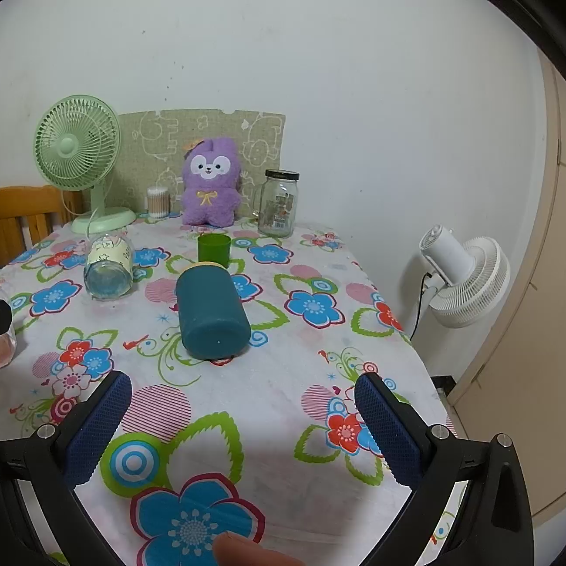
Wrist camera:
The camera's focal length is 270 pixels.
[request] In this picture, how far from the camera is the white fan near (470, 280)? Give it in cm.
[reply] 50.0 centimetres
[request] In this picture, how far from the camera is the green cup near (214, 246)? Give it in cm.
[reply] 39.5 centimetres
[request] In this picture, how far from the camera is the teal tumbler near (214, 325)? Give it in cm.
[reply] 23.2 centimetres
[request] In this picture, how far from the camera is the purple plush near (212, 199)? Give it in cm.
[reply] 56.9 centimetres
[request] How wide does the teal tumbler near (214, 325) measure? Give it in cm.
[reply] 6.2 centimetres
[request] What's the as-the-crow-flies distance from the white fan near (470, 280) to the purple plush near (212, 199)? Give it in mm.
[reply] 677 millimetres
